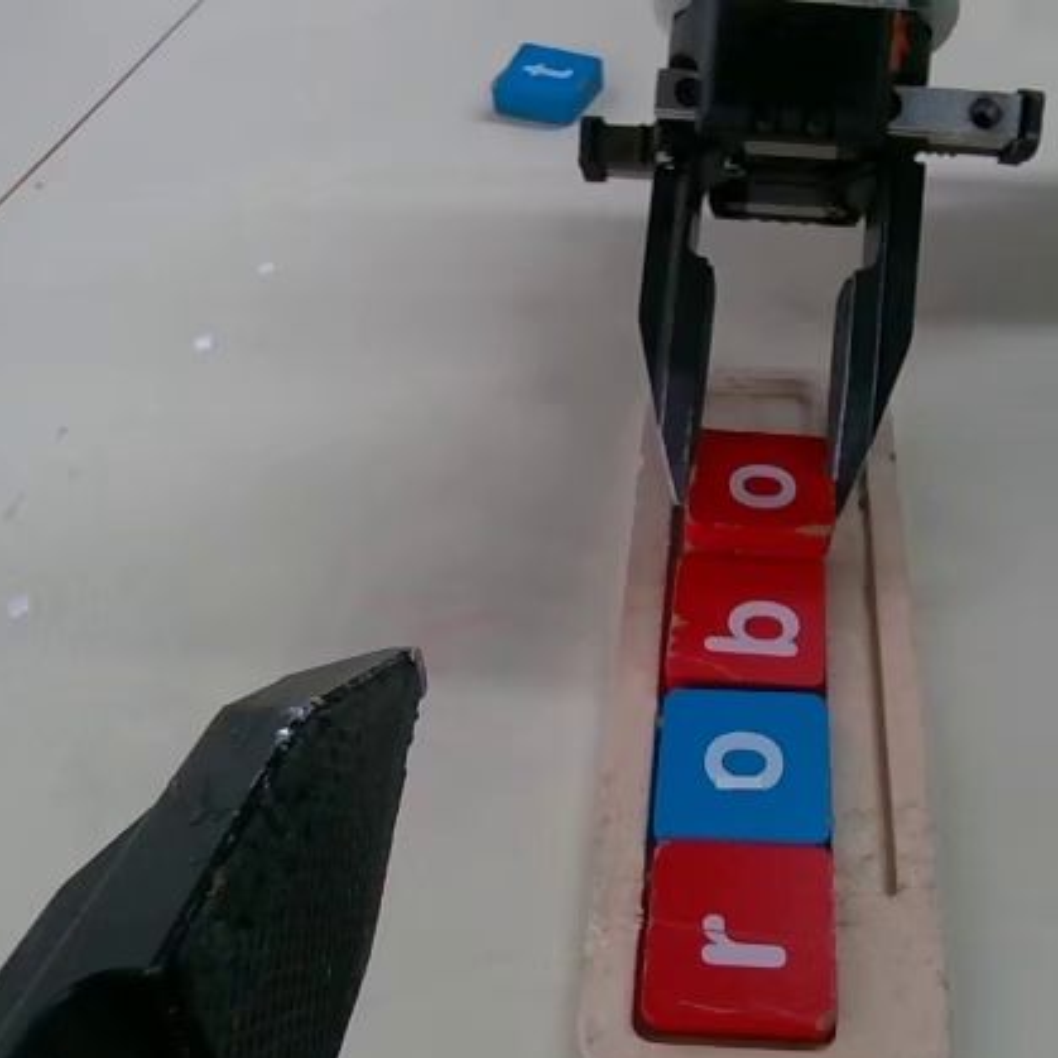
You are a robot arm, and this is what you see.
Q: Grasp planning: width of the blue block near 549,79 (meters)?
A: About 0.033 m, judging by the image.
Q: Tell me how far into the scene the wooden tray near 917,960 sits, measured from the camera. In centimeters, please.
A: Around 16.2 cm.
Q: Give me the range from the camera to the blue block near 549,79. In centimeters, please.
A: I'd say 33.4 cm.
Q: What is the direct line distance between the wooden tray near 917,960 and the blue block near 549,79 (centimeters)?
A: My estimate is 30.3 cm.
